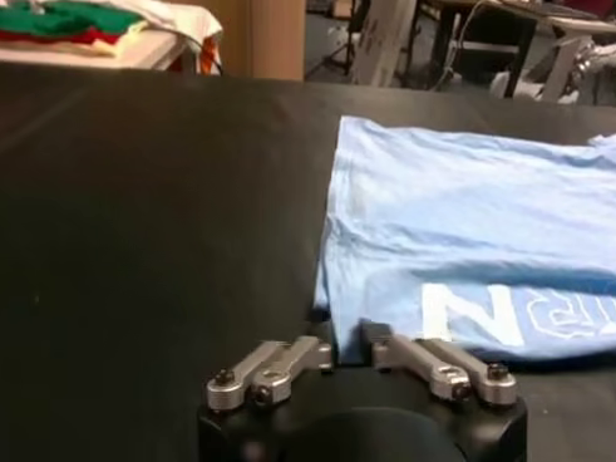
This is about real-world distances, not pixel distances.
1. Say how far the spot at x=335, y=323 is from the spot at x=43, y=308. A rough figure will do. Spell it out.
seventeen centimetres
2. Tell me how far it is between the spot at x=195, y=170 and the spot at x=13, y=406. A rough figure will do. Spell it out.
twenty-three centimetres
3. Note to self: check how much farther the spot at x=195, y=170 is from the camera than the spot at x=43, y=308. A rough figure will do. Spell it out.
fourteen centimetres
